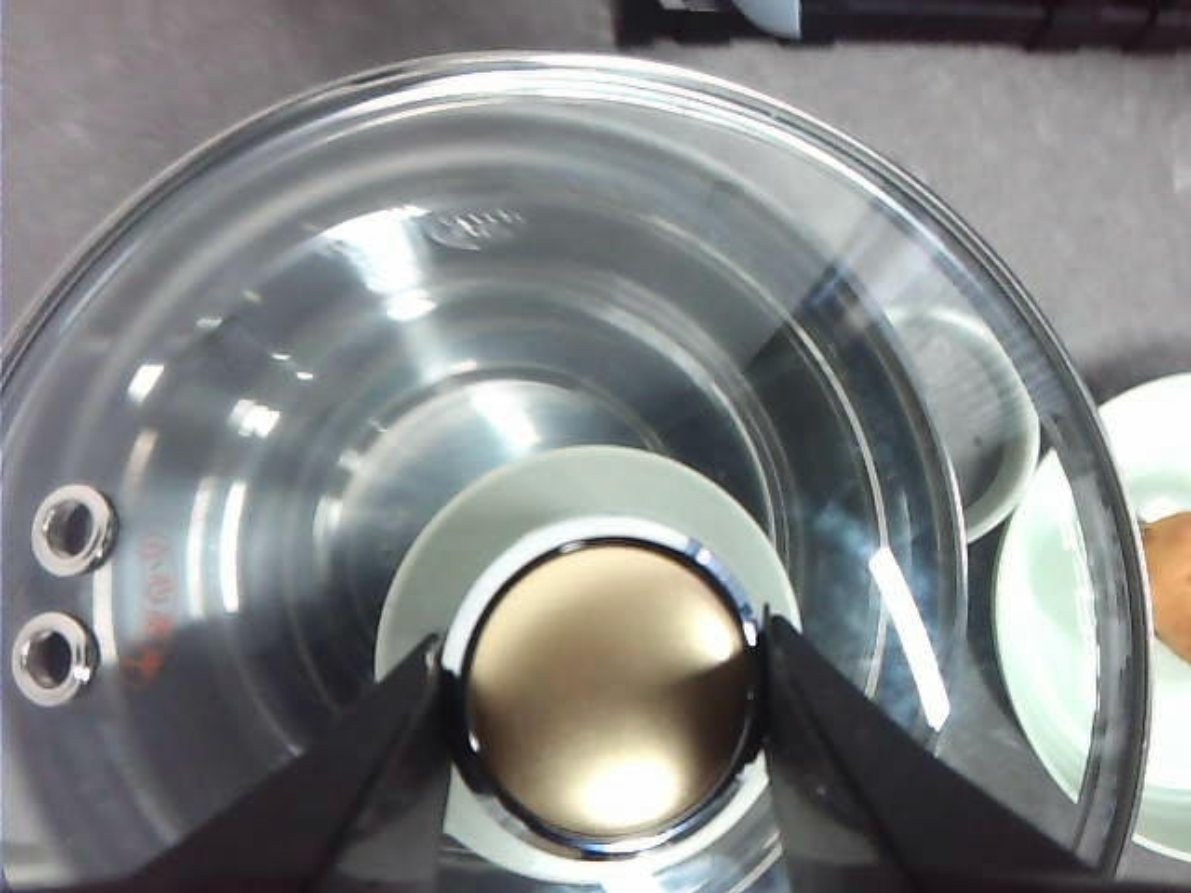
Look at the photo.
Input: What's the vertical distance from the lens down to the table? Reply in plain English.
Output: It's 35.3 cm up.
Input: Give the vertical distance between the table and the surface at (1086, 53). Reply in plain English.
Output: It's 0.0 cm up.
